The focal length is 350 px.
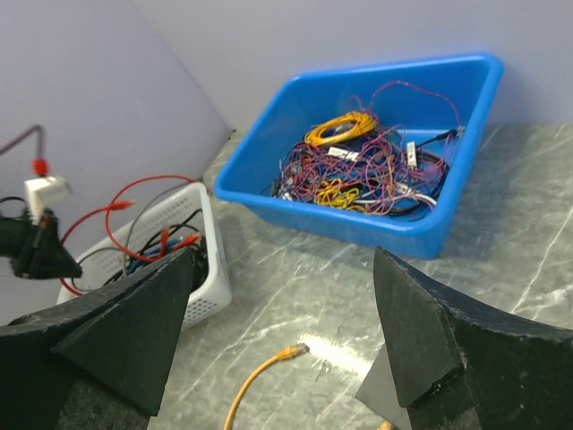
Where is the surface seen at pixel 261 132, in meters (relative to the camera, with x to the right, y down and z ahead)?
(-0.059, -0.152, 0.660)

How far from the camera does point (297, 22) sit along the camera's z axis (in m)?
0.60

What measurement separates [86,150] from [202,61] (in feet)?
1.06

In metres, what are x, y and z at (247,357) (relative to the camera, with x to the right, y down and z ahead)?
(-0.069, 0.216, 0.524)

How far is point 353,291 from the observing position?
0.51m

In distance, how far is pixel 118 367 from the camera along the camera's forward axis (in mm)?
88

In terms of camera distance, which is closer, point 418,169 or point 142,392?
point 142,392

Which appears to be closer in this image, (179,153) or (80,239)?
(80,239)

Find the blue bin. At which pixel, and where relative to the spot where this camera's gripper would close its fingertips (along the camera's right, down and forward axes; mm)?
(358, 224), offset (83, -5, 270)

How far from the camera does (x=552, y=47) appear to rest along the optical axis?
447mm

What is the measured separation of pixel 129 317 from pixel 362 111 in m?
0.63

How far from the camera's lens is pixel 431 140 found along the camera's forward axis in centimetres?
58.9

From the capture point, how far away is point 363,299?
0.49 m

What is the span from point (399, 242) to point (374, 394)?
186 millimetres

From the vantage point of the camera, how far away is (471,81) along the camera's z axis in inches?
20.20

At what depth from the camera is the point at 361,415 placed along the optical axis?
410 millimetres

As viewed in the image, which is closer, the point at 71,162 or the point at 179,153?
the point at 71,162

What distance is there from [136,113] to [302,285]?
1.797ft
